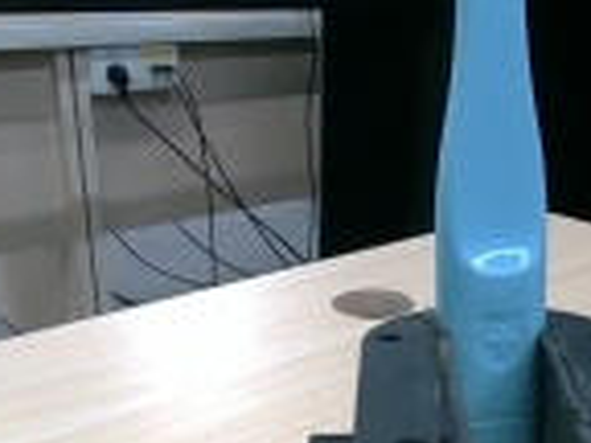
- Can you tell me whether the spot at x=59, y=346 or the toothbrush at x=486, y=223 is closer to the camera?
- The toothbrush at x=486, y=223, it seems.
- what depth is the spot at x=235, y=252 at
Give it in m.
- Looks like 1.99 metres.
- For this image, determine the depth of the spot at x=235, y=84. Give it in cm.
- 183 centimetres.
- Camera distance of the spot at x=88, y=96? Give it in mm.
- That's 1647 millimetres.
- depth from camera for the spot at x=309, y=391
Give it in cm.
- Around 42 centimetres.
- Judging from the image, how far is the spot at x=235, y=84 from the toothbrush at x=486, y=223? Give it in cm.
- I get 177 centimetres.
